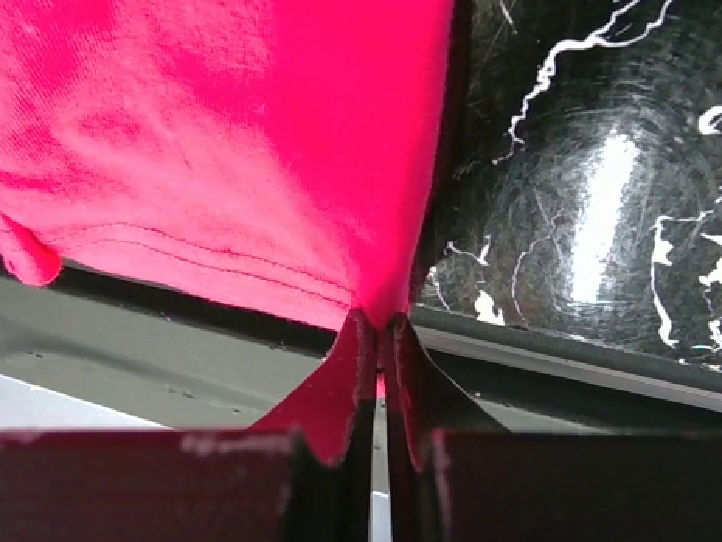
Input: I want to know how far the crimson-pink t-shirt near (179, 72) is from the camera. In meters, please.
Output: 0.110
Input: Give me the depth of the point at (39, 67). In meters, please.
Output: 0.120
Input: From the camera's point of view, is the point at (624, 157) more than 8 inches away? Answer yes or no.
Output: no
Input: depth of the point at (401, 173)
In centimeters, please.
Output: 11.2
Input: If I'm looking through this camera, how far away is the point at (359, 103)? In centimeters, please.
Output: 10.3
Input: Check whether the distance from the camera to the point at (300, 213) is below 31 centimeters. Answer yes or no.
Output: yes
